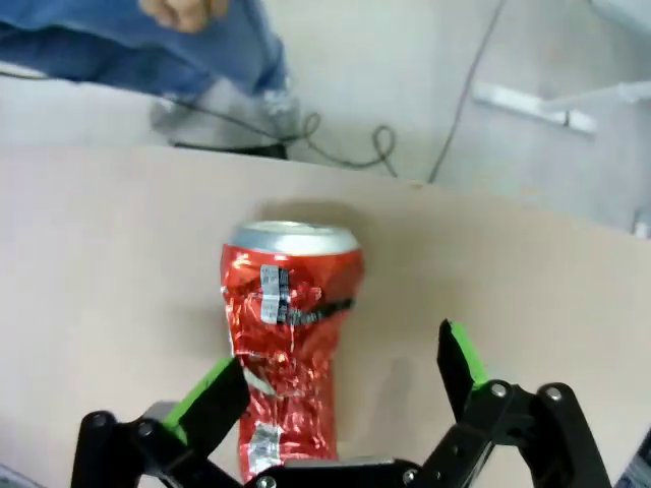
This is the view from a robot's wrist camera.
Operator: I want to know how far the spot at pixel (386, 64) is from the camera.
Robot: 94.0 cm
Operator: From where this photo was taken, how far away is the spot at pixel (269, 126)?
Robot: 97.0 cm
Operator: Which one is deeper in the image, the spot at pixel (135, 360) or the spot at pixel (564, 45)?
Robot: the spot at pixel (564, 45)
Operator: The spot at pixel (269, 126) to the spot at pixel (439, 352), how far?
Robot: 93.1 cm
